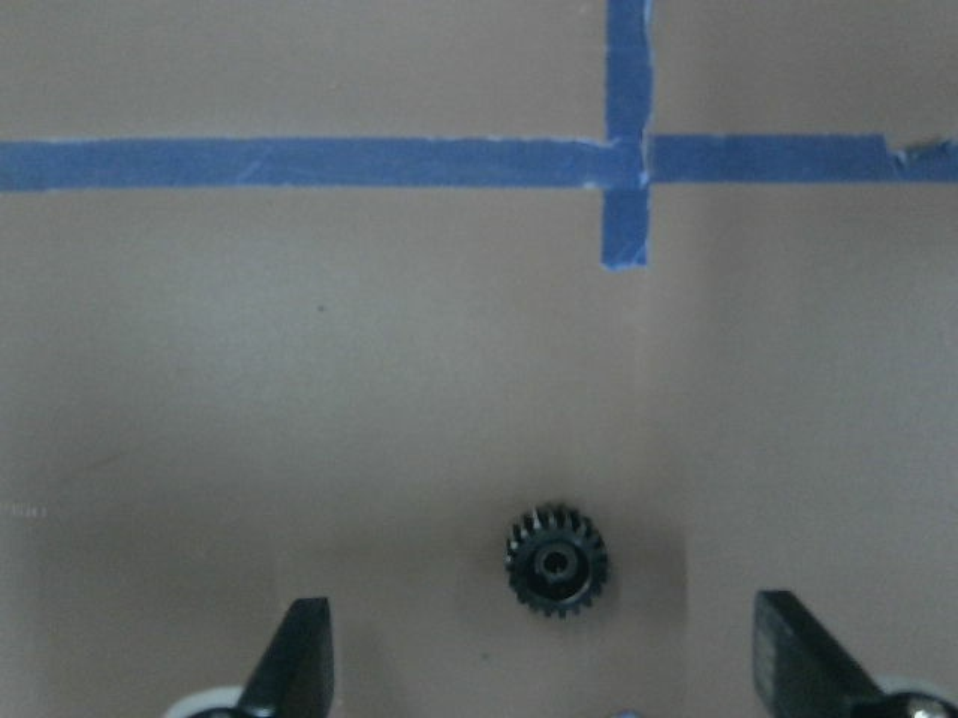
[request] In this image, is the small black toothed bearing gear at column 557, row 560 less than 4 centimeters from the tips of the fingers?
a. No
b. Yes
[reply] b
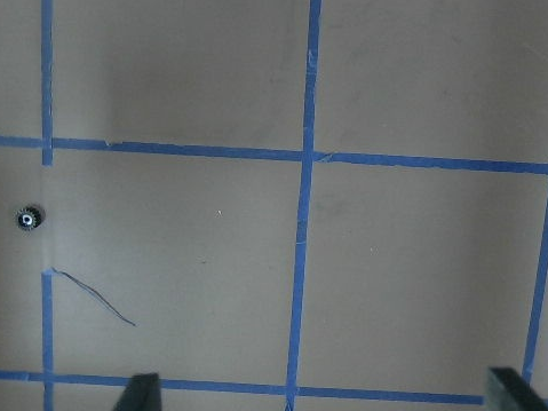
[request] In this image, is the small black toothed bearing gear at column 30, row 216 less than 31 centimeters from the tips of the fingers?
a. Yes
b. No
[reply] b
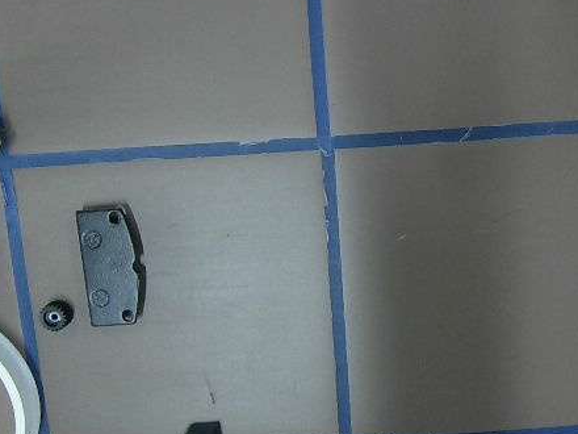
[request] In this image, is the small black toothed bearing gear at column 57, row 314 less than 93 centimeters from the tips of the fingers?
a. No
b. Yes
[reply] b
